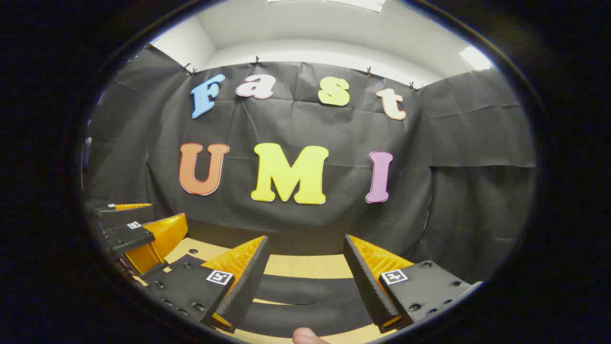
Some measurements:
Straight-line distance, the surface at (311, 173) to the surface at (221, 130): 598 mm.
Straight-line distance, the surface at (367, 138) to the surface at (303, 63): 834 mm.
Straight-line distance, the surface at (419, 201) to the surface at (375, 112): 778 mm.
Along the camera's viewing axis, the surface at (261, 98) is 807 mm out.
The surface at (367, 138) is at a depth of 895 mm.
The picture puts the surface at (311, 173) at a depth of 835 mm.
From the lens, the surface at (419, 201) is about 855 mm away.
